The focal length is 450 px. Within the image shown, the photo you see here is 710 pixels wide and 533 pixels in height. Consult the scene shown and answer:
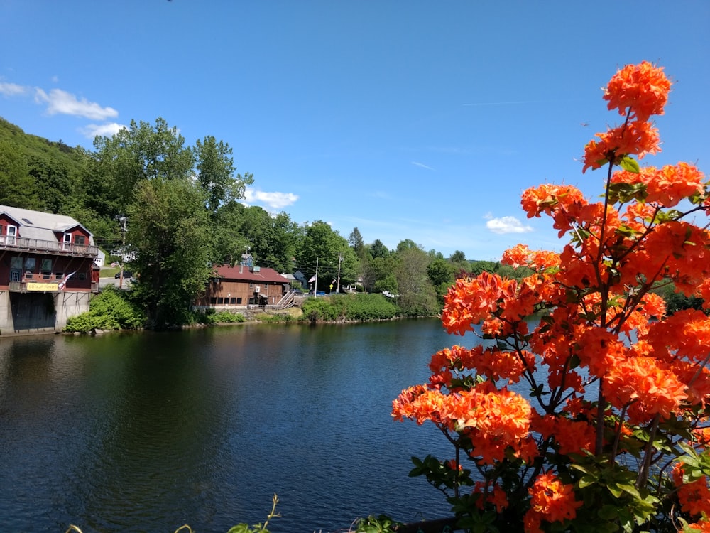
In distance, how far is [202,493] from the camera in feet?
37.7

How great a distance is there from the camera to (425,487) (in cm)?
1253

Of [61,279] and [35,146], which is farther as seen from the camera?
[35,146]

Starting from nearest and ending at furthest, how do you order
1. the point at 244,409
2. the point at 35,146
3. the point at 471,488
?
the point at 471,488 → the point at 244,409 → the point at 35,146

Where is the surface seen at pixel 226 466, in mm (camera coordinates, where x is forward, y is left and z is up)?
(13109, 3735, -5825)

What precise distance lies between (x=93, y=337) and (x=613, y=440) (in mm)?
33929

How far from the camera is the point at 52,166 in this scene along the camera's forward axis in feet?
190

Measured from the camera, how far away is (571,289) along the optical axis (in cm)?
394

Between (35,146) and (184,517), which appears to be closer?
(184,517)

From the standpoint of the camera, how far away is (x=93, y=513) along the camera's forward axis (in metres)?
10.3

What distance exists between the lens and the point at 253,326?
142 feet

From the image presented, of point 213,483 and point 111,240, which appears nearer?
point 213,483

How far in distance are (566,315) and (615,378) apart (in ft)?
3.76

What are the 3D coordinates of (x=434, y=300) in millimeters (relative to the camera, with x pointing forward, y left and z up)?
(63188, -11221, -4838)

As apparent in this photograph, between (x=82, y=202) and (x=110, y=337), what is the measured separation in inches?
1273

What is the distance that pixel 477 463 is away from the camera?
4152 millimetres

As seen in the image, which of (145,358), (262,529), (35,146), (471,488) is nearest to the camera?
(262,529)

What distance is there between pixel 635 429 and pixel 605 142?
8.44 feet

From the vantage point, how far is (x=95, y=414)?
53.2 feet

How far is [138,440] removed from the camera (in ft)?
47.0

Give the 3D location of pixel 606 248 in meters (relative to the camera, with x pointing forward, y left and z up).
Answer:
(3.67, -2.05, 0.15)

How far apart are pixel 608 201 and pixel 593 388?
22.4 m

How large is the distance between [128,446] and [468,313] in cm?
1370
